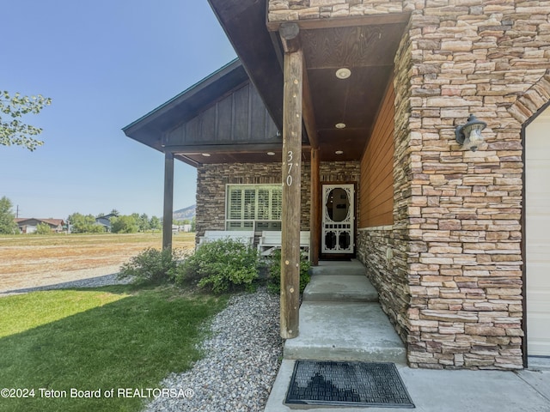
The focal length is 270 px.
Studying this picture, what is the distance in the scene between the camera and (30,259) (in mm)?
9961

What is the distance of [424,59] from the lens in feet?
7.75

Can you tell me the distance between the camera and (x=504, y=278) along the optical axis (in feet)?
7.30

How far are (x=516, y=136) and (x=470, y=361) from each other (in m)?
1.88

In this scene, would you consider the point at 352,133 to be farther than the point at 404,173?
Yes

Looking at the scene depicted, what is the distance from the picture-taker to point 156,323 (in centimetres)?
348

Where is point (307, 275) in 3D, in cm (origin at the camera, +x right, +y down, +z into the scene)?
(55, 121, 472)

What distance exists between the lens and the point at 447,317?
2.26 metres

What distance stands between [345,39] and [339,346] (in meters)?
2.90

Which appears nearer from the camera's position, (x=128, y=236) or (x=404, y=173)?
(x=404, y=173)

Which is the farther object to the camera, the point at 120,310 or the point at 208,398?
the point at 120,310

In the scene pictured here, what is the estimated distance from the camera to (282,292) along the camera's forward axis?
104 inches

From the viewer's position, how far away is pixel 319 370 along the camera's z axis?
2258 millimetres

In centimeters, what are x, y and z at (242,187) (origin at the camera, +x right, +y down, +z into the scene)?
(-92, -53, 787)

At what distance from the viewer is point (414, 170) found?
2.33m

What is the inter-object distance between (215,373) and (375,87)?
3.69 meters

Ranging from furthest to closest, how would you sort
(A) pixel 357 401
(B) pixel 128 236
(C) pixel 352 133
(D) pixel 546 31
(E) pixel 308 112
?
(B) pixel 128 236
(C) pixel 352 133
(E) pixel 308 112
(D) pixel 546 31
(A) pixel 357 401

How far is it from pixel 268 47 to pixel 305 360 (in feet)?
10.7

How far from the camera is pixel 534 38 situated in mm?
2277

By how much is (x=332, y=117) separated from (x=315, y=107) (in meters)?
0.43

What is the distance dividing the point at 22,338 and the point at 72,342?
64 cm

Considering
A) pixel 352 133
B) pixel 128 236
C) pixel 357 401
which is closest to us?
pixel 357 401

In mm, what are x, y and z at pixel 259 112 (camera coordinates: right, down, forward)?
(-364, -2155, 6285)
